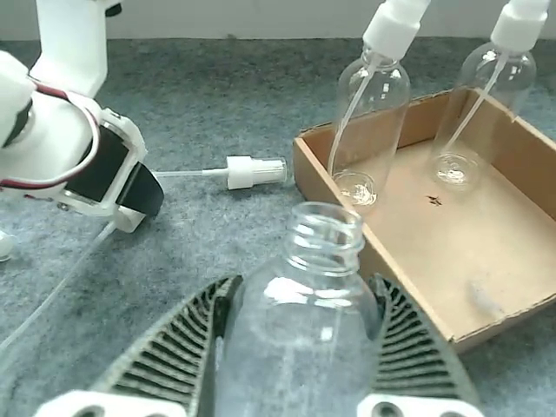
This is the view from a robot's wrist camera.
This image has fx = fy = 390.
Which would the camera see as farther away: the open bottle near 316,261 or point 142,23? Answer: point 142,23
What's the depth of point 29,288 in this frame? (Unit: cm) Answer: 22.8
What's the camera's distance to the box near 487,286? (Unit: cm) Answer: 23.5
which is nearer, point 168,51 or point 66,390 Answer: point 66,390
